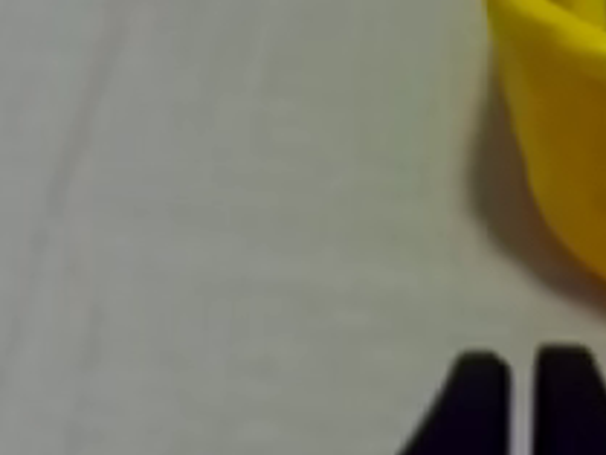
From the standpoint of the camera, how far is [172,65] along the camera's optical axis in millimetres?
375

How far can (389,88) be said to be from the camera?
1.204 feet

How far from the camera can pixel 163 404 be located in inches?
11.66

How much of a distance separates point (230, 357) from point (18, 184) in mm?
92

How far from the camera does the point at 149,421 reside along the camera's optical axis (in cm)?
29.2

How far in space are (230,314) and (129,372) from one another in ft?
0.109

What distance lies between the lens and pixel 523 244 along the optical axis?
12.83 inches

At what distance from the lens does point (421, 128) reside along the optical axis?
35.5 cm

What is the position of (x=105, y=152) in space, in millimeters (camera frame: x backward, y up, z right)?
(-351, 23, -62)

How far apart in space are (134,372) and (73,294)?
0.105ft

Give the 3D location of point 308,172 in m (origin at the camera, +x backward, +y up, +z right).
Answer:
(-0.345, 0.017, 0.002)

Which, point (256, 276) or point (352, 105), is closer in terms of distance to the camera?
point (256, 276)

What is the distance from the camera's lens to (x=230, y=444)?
0.288m

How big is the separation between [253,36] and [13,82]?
0.277 ft

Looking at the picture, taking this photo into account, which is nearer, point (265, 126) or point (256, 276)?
point (256, 276)

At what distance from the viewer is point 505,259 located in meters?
0.323

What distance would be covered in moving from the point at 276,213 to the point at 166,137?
0.153ft

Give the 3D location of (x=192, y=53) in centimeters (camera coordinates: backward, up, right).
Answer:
(-37.7, 5.8, -3.8)

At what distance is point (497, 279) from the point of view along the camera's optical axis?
31.8cm

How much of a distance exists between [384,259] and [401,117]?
56 millimetres
